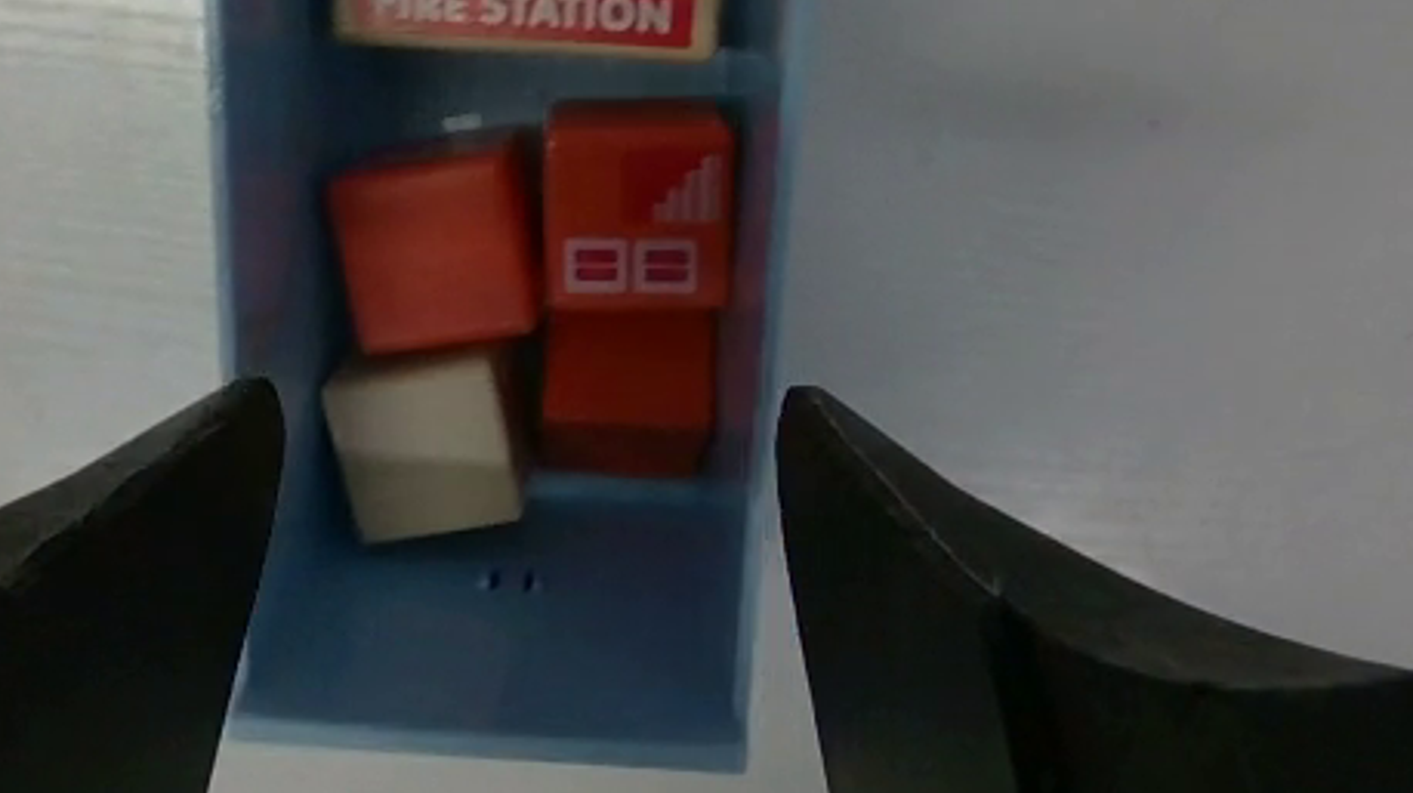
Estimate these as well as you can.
(1) is the red cube at x=637, y=174 narrow enough for a gripper opening of 1 cm?
Options: No | Yes
Solution: No
(2) To land on the red cube at x=637, y=174, should the small red block at x=627, y=377 move up or down on screen?
Options: down | up
Solution: up
(3) For moving the red cube at x=637, y=174 to the pale tan block at x=424, y=424, state the direction in the image: up or down.
Options: up | down
Solution: down
